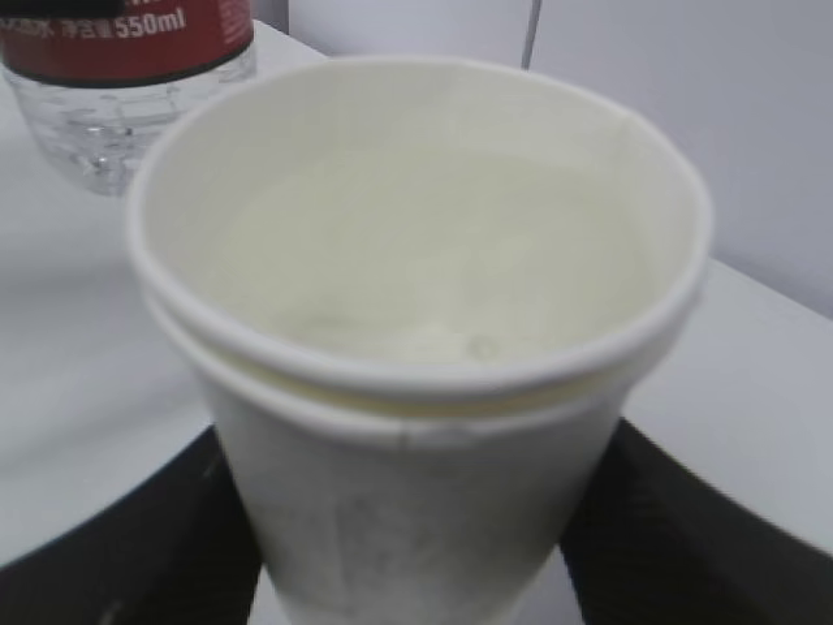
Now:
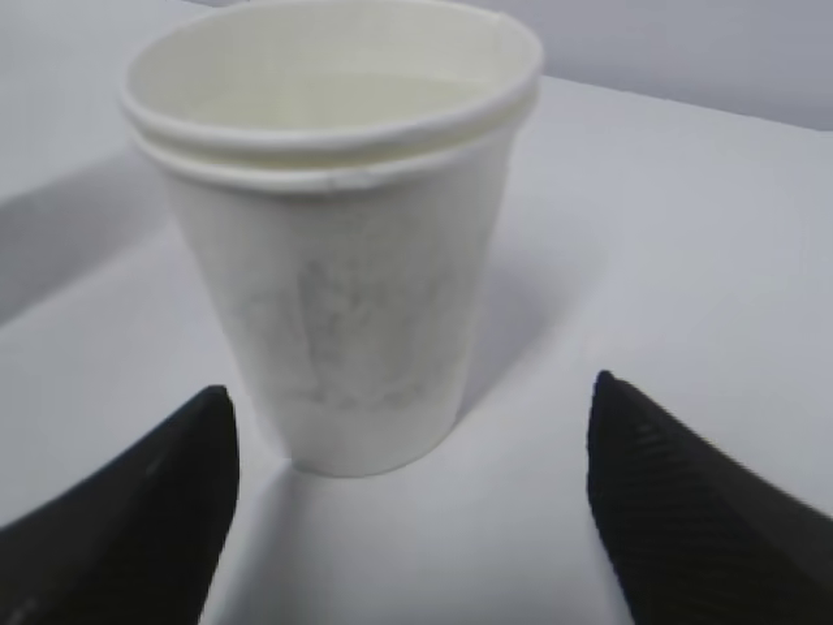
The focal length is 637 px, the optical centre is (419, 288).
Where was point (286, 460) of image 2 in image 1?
out of view
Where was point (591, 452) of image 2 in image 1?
on the gripper
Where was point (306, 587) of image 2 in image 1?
out of view
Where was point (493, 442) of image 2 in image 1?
out of view
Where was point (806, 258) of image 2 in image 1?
out of view
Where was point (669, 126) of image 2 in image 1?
out of view
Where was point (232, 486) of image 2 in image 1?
on the gripper
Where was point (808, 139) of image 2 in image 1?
out of view
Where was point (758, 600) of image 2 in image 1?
on the gripper
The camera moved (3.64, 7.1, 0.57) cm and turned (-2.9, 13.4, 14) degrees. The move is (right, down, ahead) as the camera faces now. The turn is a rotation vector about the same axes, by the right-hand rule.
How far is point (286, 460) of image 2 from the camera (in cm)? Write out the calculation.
Match in image 1: out of view, so can't triangulate
Depth by eye ≈ 15.4 cm
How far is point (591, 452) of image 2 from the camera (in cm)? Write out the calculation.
Match in image 1: it moves with the camera, so can't triangulate
Depth by eye ≈ 11.9 cm
